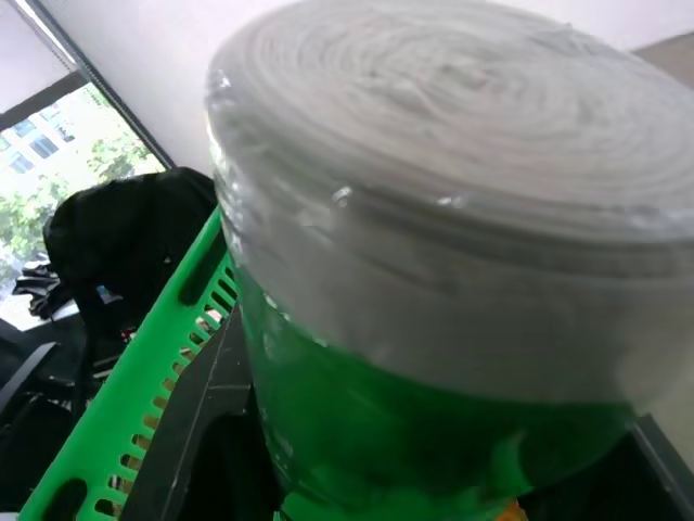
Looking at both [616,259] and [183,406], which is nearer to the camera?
[616,259]

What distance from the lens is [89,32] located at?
0.88 meters

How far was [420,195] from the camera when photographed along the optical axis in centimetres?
4.7

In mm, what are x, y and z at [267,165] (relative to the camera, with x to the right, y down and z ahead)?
(-10, -12, 53)

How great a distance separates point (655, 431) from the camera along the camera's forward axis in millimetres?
64

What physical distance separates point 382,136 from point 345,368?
0.03 metres

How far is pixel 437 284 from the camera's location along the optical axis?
47mm

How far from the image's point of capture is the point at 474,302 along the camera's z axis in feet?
0.15

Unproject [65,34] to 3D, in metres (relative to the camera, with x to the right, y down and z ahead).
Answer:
(-0.608, -0.493, 0.913)

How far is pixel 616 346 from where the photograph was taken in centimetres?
4.9

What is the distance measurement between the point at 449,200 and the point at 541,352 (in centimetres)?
2.0

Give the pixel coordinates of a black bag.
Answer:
[120,240]

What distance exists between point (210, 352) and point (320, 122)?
40 millimetres

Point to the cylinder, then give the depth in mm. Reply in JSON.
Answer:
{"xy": [455, 271], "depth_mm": 47}

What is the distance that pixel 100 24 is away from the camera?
855 mm

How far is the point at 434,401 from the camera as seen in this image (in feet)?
0.16
